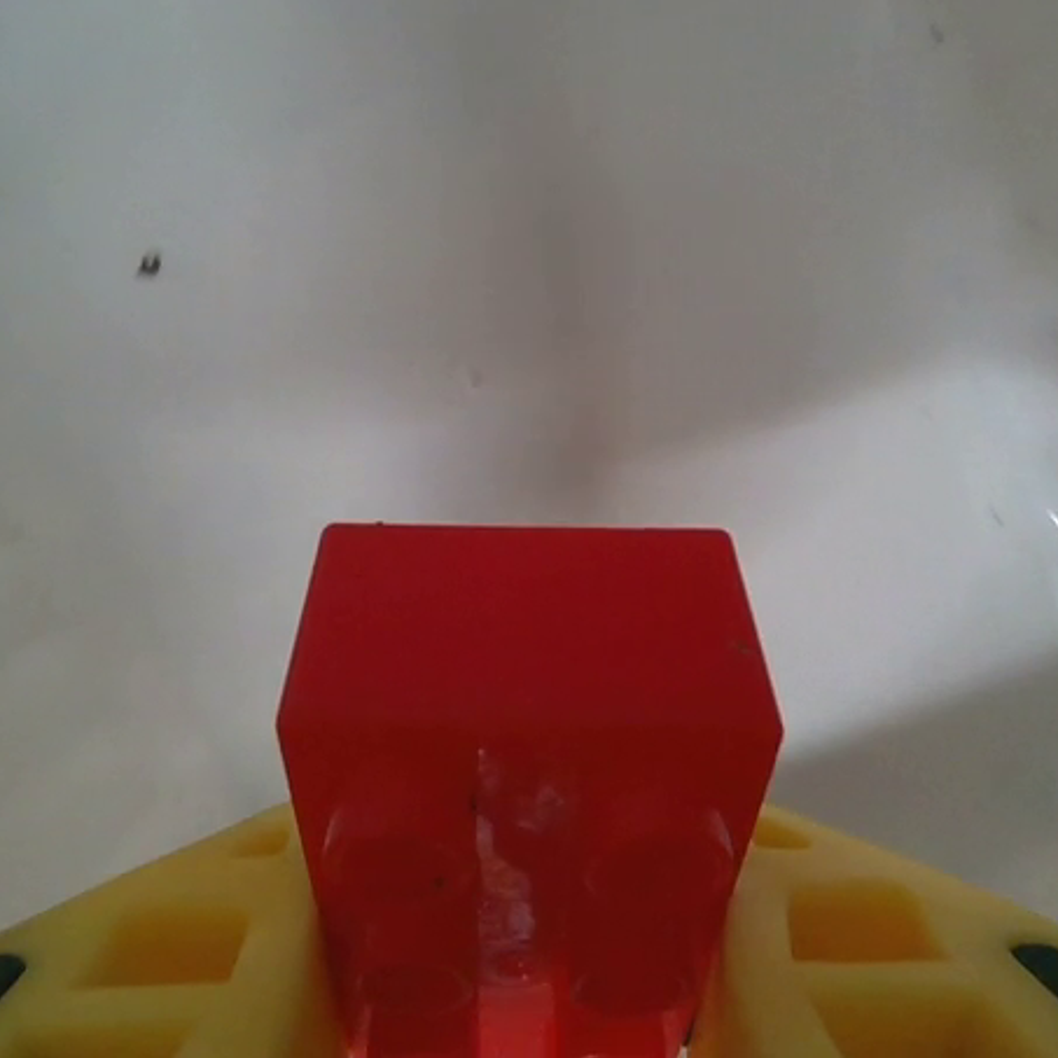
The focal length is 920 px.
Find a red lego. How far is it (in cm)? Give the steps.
Location: (529, 722)
Endpoints: (293, 792), (762, 792)
Apparent span = 762 - 293 = 469 px
Physical span ≈ 3.1 cm
Depth = focal length * physical span / apparent span = 920 * 3.1 / 469 = 6.1 cm
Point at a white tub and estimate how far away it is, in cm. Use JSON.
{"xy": [818, 248], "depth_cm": 12.2}
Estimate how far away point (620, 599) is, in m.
0.07
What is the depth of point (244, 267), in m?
0.13
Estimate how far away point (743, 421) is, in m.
0.13
